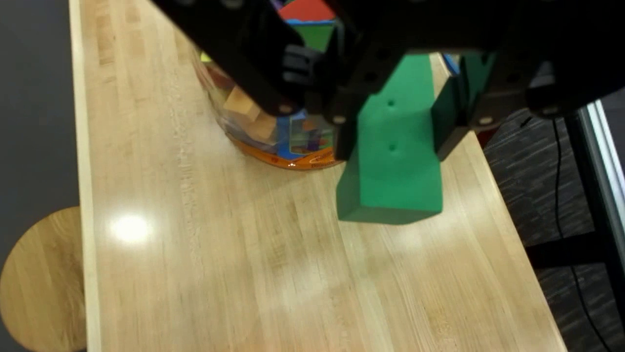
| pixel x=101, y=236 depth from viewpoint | 13.2 inches. |
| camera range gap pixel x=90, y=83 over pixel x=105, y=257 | 2.2 inches. |
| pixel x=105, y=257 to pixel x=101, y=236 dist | 0.8 inches. |
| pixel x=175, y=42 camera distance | 16.0 inches. |
